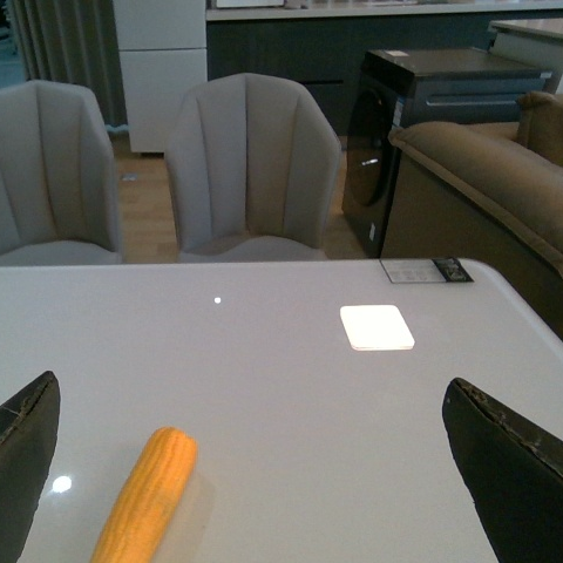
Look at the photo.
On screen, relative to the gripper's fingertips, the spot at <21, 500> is lower.
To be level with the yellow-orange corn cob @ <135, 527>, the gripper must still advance 6 inches.
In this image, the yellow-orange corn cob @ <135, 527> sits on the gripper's left.
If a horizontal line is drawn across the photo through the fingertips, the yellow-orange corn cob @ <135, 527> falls below it.
